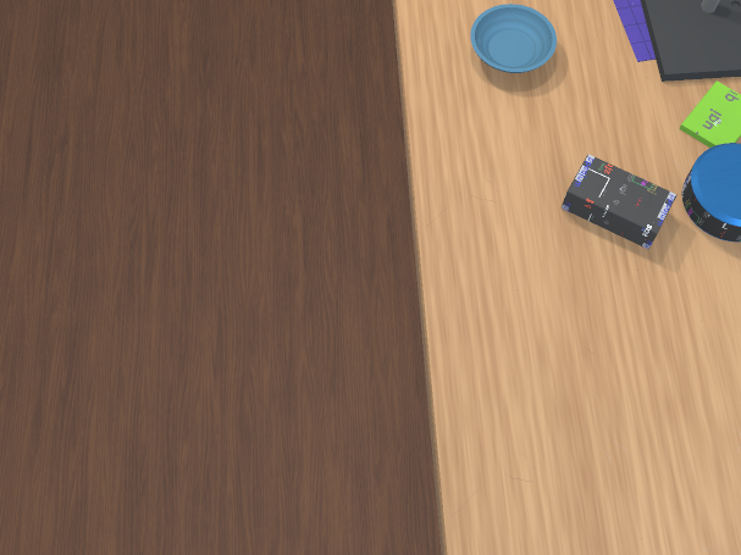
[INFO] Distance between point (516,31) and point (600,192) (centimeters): 20.4
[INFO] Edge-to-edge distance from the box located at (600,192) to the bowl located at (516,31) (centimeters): 10.5
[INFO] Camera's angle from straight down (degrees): 26
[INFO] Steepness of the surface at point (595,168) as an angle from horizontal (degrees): 0
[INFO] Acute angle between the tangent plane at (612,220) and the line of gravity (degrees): 1
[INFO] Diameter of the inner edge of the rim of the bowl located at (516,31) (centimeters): 7.3
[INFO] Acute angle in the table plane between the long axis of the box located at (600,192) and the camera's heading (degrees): 62
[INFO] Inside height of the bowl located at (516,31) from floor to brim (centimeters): 1.7
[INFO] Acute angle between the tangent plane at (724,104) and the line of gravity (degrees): 90
